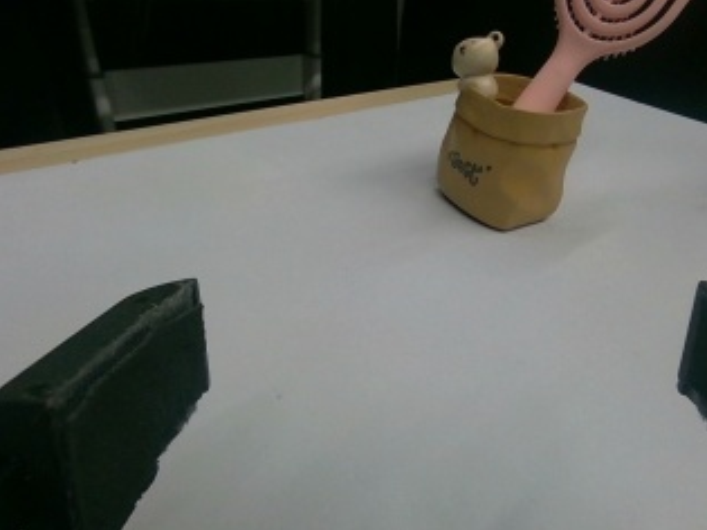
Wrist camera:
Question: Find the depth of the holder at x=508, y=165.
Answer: Approximately 27.6 centimeters.

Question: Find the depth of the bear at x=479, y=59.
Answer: Approximately 27.8 centimeters.

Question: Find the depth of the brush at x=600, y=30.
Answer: Approximately 25.5 centimeters.

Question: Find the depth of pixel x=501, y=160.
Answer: Approximately 27.7 centimeters.

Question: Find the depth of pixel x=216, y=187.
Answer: Approximately 33.0 centimeters.

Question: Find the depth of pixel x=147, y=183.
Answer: Approximately 33.0 centimeters.

